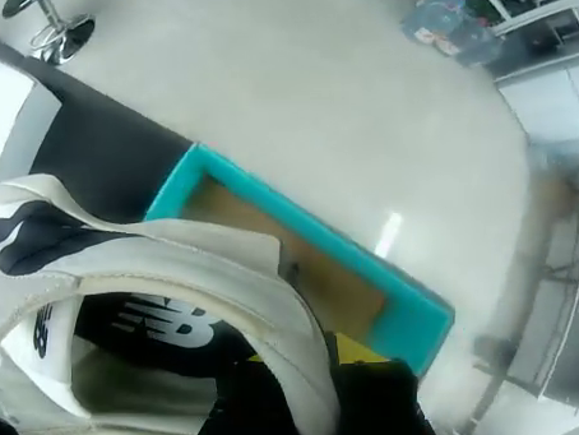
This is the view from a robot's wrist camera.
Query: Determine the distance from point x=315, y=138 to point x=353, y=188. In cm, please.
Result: 30.7
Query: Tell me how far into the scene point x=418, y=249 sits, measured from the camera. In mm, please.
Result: 1415
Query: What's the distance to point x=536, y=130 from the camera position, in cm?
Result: 173.8
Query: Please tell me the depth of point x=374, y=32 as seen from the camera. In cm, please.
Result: 135.8
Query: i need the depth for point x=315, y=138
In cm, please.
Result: 123.8
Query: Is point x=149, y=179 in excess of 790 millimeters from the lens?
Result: No.
